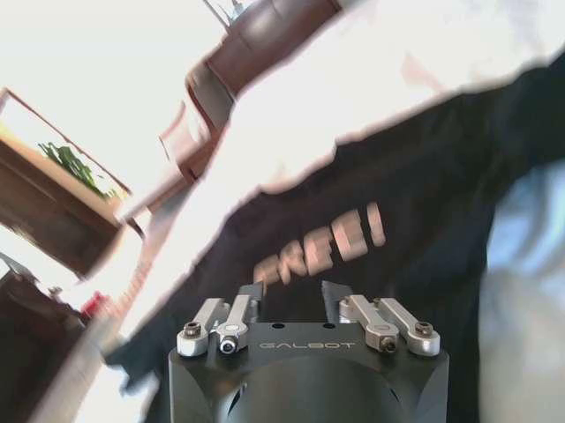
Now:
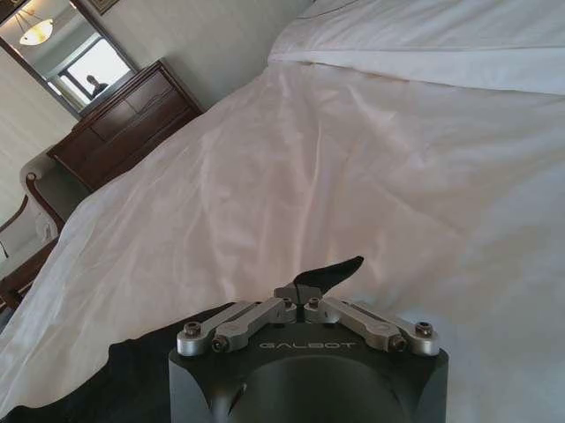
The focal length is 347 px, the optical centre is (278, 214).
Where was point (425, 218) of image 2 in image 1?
out of view
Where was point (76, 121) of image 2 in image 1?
[225, 32]
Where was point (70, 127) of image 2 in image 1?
[220, 38]
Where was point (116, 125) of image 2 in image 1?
[263, 33]
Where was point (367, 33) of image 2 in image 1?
out of view
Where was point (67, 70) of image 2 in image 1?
out of view
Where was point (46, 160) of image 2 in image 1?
[203, 69]
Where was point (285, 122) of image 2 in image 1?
out of view
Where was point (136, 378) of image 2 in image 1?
[371, 156]
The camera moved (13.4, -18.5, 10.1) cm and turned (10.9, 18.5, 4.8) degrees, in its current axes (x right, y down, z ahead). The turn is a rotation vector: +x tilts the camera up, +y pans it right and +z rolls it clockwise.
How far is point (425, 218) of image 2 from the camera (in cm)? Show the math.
In image 1: out of view, so can't triangulate
Depth by eye ≈ 32.0 cm
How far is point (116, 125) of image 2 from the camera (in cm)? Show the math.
In image 1: (263, 33)
Lens distortion: small
With the camera's turn undone = (263, 33) rotated by (-10.9, -18.5, -4.8) degrees = (138, 107)
Disparity in x = 138 - 116 = 22 px
Pixels from centre = 138 - 278 = -140 px
Depth = (focal length × move right - pixels from centre × move ahead) / disparity = (347 × 13.4 - (-140) × 10.1) / 22 = (4649.8 - (-1414)) / 22 = 6063.8 / 22 = 275.6 cm
